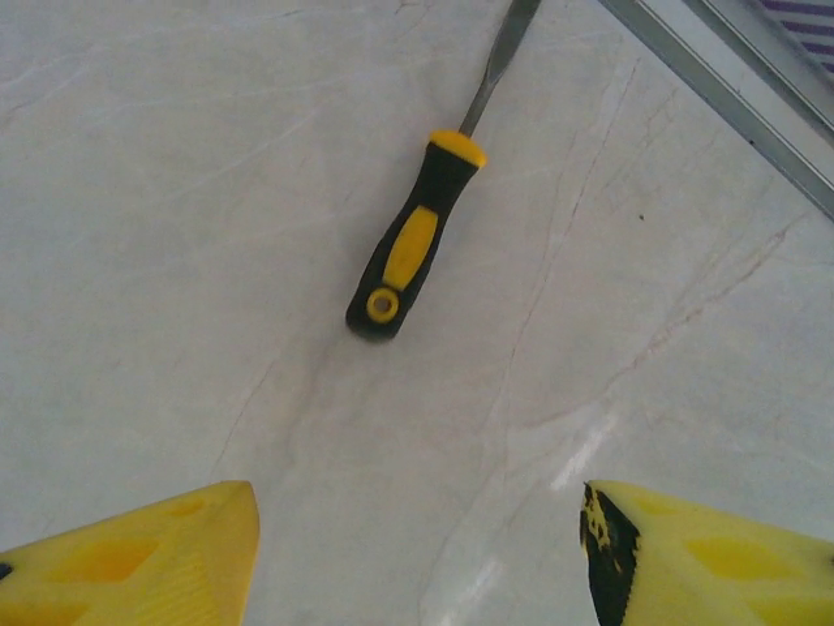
From the wrist cam's point of view, where is the black-yellow screwdriver located at [413, 235] relative to the gripper's aim, horizontally and vertically in inches?

Left by 0.0 inches / up by 1.2 inches.

Fingertips to the rail located at [730, 65], what's the distance in inches?

6.3 inches.

Ignoring left-right and up-down, how far ahead of the fingers along the approach axis is the black-yellow screwdriver located at [413, 235] in inches?

2.5 inches.

